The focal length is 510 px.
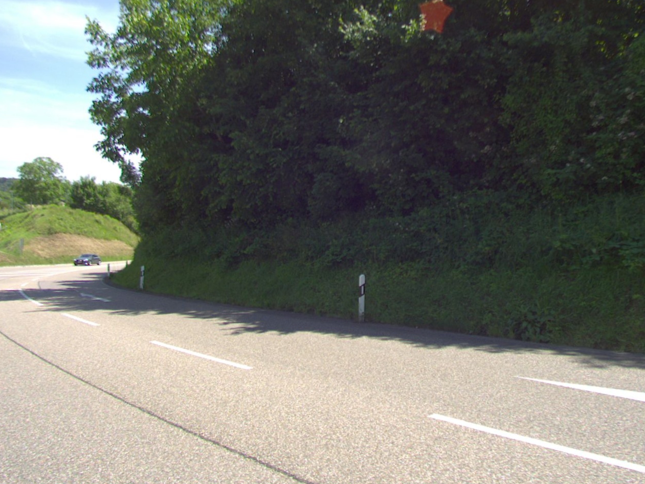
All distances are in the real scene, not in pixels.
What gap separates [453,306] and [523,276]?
1.56m

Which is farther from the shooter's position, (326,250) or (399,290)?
(326,250)

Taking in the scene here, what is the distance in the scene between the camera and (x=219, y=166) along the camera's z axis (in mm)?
22045

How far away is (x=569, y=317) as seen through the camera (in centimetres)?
910

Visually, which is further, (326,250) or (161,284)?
(161,284)

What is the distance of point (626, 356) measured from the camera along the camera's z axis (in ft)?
26.0

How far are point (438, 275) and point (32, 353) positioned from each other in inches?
340

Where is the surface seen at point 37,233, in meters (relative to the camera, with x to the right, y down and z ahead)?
(-38.54, -1.18, 69.56)

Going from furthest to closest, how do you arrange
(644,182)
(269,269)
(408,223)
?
(269,269), (408,223), (644,182)

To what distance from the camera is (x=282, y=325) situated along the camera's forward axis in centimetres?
1345

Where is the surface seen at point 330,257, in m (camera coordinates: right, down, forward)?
(0.21, 0.42, 14.38)

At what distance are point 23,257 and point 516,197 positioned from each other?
203 feet

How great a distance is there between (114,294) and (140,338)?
19.8 metres

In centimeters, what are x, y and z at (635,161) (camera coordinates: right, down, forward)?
(673, -168, 1089)

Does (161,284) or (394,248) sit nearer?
(394,248)

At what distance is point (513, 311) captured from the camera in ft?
32.4

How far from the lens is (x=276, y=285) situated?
16368 millimetres

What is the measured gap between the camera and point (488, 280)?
1122 cm

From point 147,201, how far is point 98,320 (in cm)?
1560

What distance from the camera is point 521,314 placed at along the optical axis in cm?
956

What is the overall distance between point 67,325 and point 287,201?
8638mm

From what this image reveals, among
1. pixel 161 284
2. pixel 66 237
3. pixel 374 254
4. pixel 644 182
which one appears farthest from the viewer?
pixel 66 237

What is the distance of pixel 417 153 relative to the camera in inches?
578
